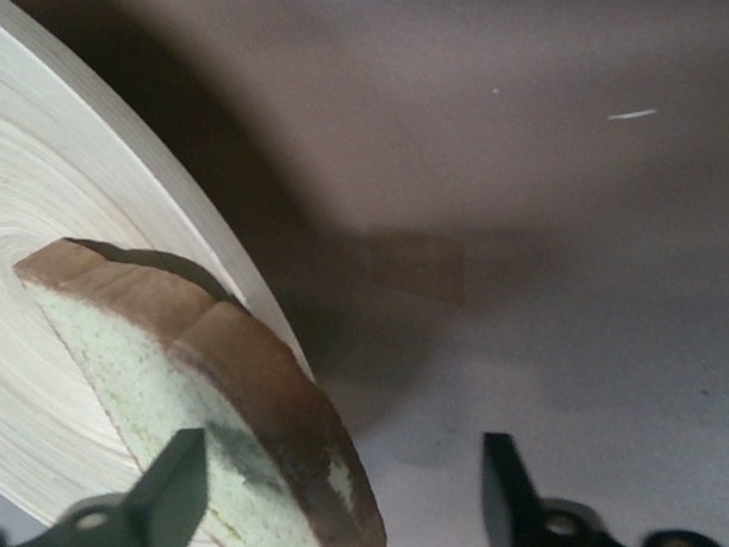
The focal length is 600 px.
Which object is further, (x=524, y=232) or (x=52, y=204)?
(x=52, y=204)

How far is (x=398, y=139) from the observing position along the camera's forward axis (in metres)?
0.155

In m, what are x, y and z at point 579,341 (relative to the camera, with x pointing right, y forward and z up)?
(0.060, 0.167, -0.019)

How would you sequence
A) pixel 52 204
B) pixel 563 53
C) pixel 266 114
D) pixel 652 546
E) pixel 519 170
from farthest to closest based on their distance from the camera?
pixel 52 204
pixel 266 114
pixel 519 170
pixel 563 53
pixel 652 546

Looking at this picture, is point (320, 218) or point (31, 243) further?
point (31, 243)

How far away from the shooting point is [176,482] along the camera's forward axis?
0.455 ft

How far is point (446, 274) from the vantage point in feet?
0.571

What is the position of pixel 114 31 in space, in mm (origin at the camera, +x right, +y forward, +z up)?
(-75, 178, 72)

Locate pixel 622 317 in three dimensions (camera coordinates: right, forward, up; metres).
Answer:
(0.068, 0.156, -0.012)

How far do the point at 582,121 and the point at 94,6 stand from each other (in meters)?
0.144

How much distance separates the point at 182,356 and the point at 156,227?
4.9cm

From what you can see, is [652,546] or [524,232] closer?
[652,546]

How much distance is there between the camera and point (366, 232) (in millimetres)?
179

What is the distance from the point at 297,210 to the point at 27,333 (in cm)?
17.2

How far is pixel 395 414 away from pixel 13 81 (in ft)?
0.525

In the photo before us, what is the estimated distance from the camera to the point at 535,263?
0.519 ft

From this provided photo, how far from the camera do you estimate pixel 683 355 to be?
154mm

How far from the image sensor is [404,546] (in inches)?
10.84

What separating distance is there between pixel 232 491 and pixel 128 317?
0.185 ft

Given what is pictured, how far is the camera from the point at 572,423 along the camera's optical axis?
0.186 m

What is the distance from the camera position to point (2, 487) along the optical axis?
347mm

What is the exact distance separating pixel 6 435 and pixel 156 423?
0.630 ft

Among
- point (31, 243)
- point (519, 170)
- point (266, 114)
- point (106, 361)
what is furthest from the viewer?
point (31, 243)
